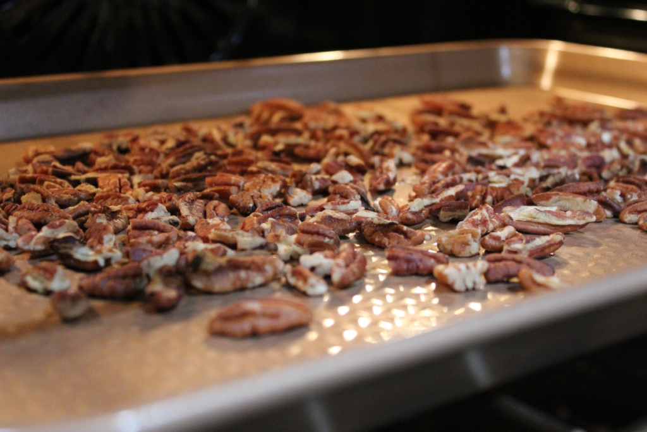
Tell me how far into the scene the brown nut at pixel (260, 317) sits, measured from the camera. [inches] 10.3 inches
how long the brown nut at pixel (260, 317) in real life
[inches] 1.2 inches
